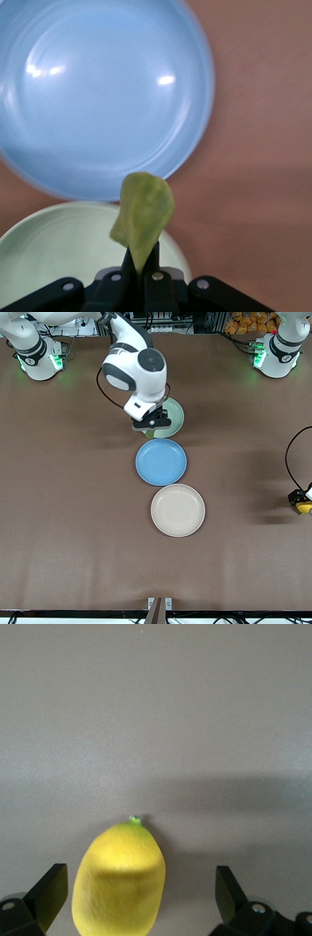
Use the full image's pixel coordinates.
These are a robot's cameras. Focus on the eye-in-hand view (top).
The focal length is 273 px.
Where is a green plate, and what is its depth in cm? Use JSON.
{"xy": [41, 259], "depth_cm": 26.4}
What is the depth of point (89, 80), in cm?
24.4
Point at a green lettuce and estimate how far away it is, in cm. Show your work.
Pixel: (140, 212)
Opposite edges: (119, 211), (161, 232)
Size in the image = √((161 - 119)² + (232 - 211)²) = 47 px
Real size ≈ 2.5 cm
Depth = focal length × real size / size in the image = 273 × 2.5 / 47 = 14.5 cm
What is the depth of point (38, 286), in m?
0.266
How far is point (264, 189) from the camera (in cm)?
27.4
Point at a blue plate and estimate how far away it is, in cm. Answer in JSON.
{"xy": [90, 90], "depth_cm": 24.5}
